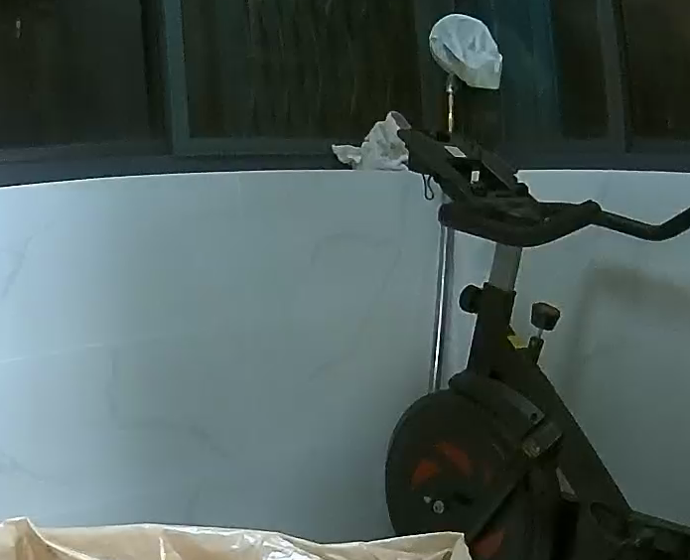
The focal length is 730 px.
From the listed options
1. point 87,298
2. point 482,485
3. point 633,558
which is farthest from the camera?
point 482,485

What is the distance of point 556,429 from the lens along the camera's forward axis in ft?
4.20

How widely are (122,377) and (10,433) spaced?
0.24 m

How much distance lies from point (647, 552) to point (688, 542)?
0.10 m

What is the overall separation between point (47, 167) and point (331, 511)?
0.97 m

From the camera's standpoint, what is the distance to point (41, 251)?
1.21m

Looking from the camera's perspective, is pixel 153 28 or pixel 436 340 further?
pixel 436 340

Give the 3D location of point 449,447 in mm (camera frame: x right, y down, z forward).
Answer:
(216, 331, 1470)

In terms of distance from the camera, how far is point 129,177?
52.37 inches

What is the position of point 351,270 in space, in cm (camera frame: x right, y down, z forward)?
(1.6, -2.1, 165.0)

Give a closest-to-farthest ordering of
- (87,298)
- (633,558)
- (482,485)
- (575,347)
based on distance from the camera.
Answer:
1. (633,558)
2. (87,298)
3. (482,485)
4. (575,347)

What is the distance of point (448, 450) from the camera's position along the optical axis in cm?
147.0

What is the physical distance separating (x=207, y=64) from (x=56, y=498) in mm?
976

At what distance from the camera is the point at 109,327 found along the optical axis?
130.0 centimetres

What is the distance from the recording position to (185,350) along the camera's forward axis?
4.602ft

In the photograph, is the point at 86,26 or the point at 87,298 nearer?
the point at 87,298

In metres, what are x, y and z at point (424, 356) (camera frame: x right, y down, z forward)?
(0.193, 0.181, 1.780)

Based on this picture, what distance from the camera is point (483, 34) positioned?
5.731ft

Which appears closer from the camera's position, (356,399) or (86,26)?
(86,26)

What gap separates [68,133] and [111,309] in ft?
1.29

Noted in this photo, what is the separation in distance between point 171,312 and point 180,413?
7.86 inches

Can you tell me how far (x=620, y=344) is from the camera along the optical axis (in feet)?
4.79

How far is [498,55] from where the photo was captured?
5.654ft
